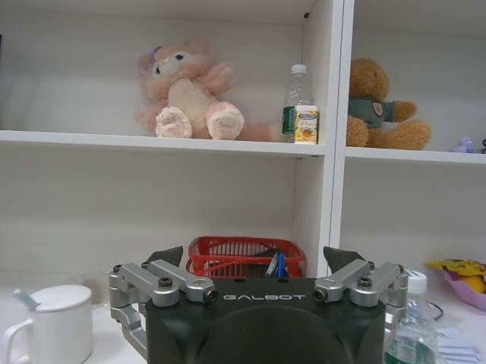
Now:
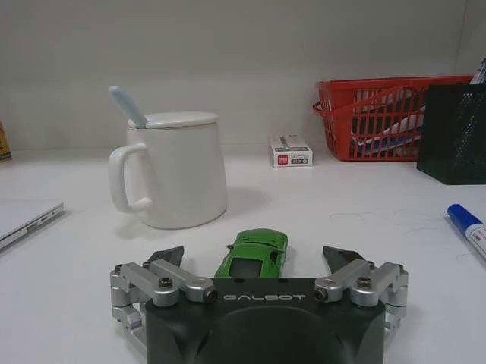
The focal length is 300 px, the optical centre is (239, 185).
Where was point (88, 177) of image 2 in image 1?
out of view
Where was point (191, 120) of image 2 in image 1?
[66, 306]
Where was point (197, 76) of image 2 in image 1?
[110, 223]
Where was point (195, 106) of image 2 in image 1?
[106, 244]
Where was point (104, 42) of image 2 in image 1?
[39, 191]
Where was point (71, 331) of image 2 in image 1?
out of view
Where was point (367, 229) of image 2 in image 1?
out of view
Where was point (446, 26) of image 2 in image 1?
[283, 205]
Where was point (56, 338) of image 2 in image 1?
out of view
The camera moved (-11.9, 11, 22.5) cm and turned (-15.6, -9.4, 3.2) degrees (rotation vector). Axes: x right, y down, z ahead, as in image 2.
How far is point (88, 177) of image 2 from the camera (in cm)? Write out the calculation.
Match in image 1: out of view, so can't triangulate
Depth ≈ 45.3 cm
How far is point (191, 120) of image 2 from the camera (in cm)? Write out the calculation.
Match in image 1: (66, 306)
Lens distortion: small
Corrected for the turn = (66, 306) rotated by (15.6, 9.4, -3.2) degrees = (139, 220)
Shift in y = 220 - 120 = 100 px
Pixels from centre = 220 - 185 = 35 px
Depth = (focal length · move down - pixels from centre · move ahead) / shift = (300 · 11 - 35 · 22.5) / 100 = (3300 - 787.5) / 100 = 2512.5 / 100 = 25.1 cm
